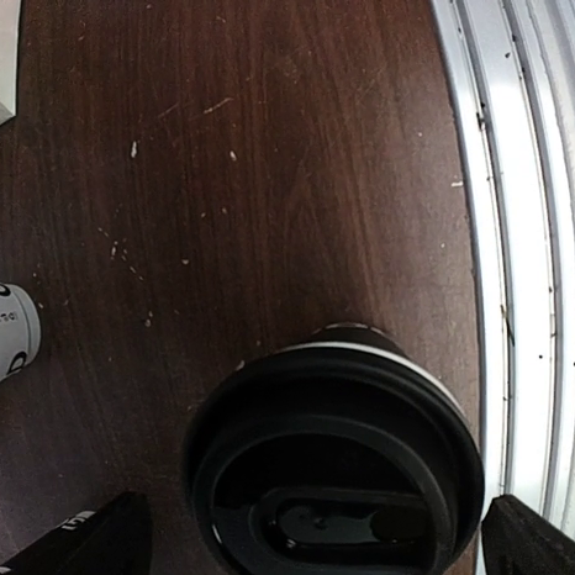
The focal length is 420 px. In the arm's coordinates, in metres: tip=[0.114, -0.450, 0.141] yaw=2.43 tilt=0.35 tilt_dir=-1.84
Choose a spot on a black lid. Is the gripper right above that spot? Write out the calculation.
Black lid: at (333, 474)
Going straight down, the gripper lands at: (320, 515)
Gap right in the picture ≈ 0.003 m
Gap up in the picture ≈ 0.013 m
Picture right, in the arm's axes = (cos(yaw), sin(yaw)) = (cos(2.43), sin(2.43)) = (-0.757, 0.653)
Picture up, in the arm's axes = (-sin(yaw), cos(yaw)) = (-0.653, -0.757)
Move = gap right × picture right + gap up × picture up = 0.003 × (-0.757, 0.653) + 0.013 × (-0.653, -0.757) = (-0.011, -0.008) m
Target = tip + move = (0.114, -0.450) + (-0.011, -0.008) = (0.103, -0.458) m
Length of the move = √((-0.011)² + (-0.008)²) = 0.014 m
Lined up (within 0.02 m)? 0.014 < 0.02, so yes
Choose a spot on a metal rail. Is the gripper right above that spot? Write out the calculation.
Metal rail: at (549, 247)
Going straight down, the gripper lands at: (320, 515)
Gap right in the picture ≈ 0.104 m
Gap up in the picture ≈ 0.074 m
Picture right, in the arm's axes = (cos(yaw), sin(yaw)) = (cos(2.43), sin(2.43)) = (-0.757, 0.653)
Picture up, in the arm's axes = (-sin(yaw), cos(yaw)) = (-0.653, -0.757)
Move = gap right × picture right + gap up × picture up = 0.104 × (-0.757, 0.653) + 0.074 × (-0.653, -0.757) = (-0.127, 0.012) m
Target = tip + move = (0.114, -0.450) + (-0.127, 0.012) = (-0.013, -0.438) m
Length of the move = √((-0.127)² + 0.012²) = 0.128 m
Lined up (within 0.02 m)? 0.128 ≥ 0.02, so no
